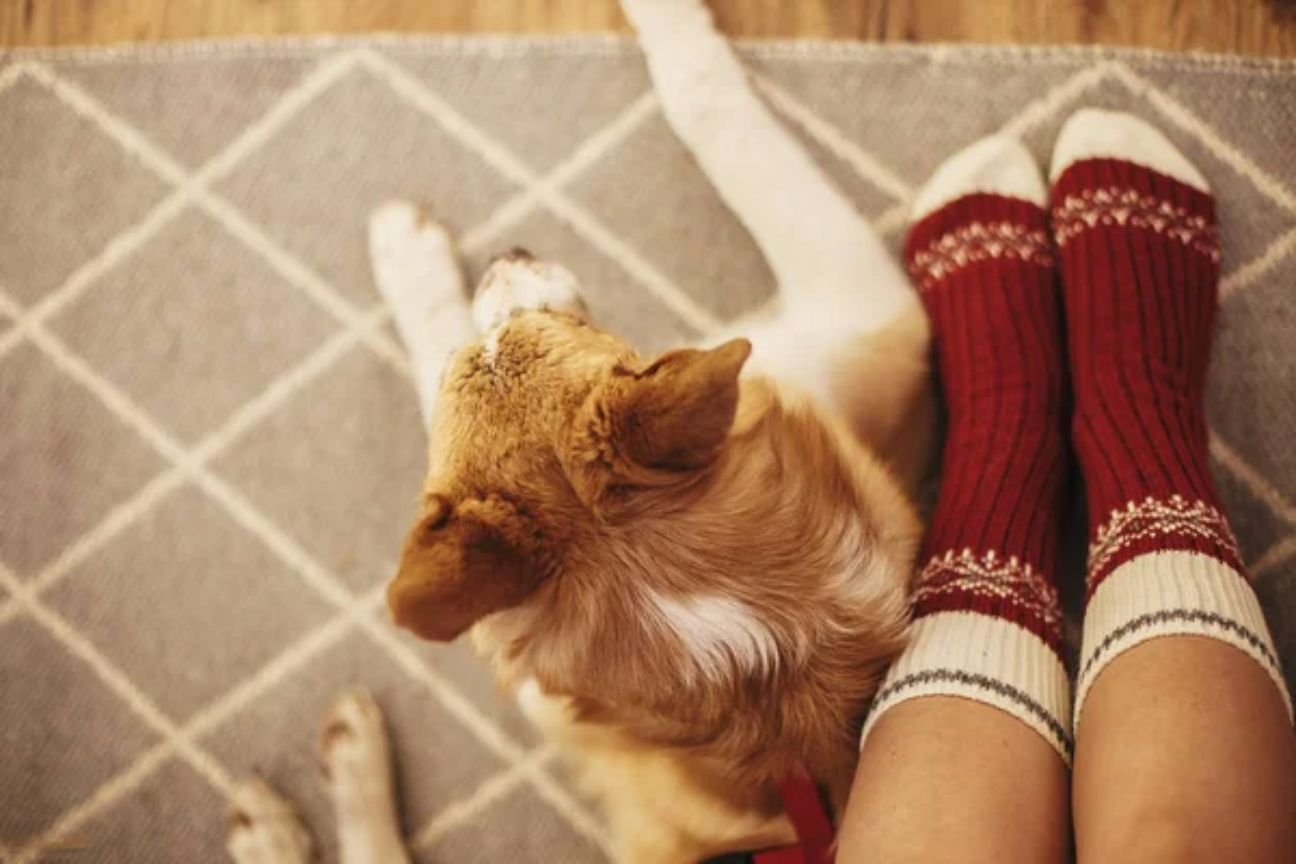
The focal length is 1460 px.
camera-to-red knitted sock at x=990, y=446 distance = 848 mm
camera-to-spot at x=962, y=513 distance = 820 mm
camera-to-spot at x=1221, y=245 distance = 897 mm
